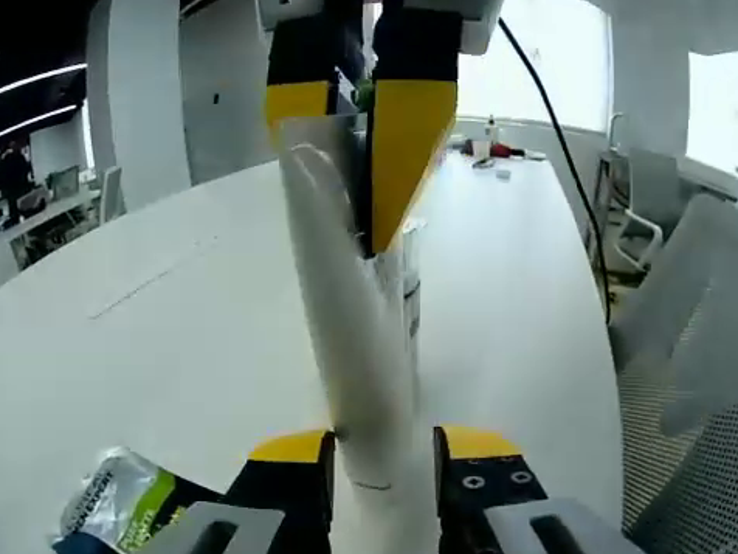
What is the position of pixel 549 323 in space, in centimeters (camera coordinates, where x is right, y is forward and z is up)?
(17.7, 28.7, -4.6)

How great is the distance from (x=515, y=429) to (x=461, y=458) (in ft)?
0.481

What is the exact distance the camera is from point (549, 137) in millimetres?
1913

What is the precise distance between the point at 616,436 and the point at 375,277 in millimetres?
218

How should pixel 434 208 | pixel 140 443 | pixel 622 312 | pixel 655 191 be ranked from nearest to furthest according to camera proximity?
pixel 140 443, pixel 622 312, pixel 434 208, pixel 655 191

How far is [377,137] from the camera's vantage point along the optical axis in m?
0.076

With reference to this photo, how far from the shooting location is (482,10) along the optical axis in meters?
0.061

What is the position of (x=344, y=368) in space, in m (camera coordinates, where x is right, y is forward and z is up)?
(-0.007, 0.096, -0.027)

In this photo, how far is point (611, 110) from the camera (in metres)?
1.615

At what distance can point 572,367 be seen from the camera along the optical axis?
9.16 inches

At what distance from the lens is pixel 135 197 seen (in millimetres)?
2180

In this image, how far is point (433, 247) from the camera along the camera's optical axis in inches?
17.95

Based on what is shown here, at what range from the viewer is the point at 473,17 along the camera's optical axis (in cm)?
6.3

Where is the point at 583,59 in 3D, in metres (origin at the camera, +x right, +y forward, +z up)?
(1.509, 1.592, 1.567)

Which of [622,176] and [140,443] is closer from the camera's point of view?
[140,443]

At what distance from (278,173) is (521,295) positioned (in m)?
0.954

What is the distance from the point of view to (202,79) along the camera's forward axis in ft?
9.062

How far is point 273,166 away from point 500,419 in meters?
1.215

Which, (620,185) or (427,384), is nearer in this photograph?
(427,384)

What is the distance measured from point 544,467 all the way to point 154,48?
3.318 meters

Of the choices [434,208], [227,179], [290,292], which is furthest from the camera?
[227,179]

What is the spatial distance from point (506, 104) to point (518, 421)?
7.868 feet
